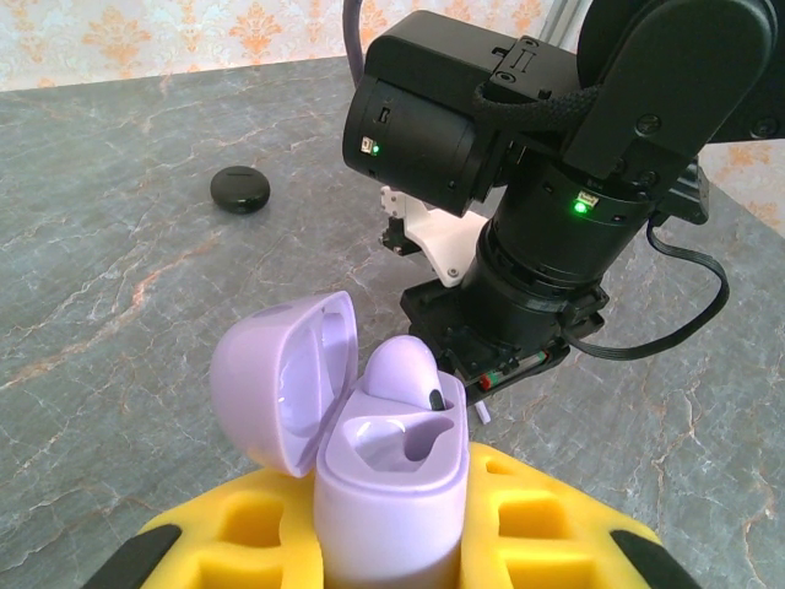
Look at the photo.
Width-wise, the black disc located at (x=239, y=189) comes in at 4.9 cm.
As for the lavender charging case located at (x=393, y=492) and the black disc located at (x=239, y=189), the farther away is the black disc.
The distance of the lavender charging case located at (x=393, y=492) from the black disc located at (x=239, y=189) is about 38.3 cm.
